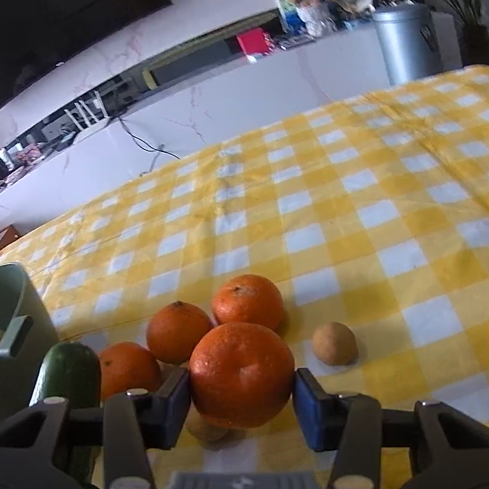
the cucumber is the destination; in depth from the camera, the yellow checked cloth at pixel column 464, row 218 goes closer
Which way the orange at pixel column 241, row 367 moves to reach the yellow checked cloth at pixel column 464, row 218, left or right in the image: right.
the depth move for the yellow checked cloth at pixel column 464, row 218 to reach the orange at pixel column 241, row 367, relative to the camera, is closer
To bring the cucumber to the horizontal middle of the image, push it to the right.
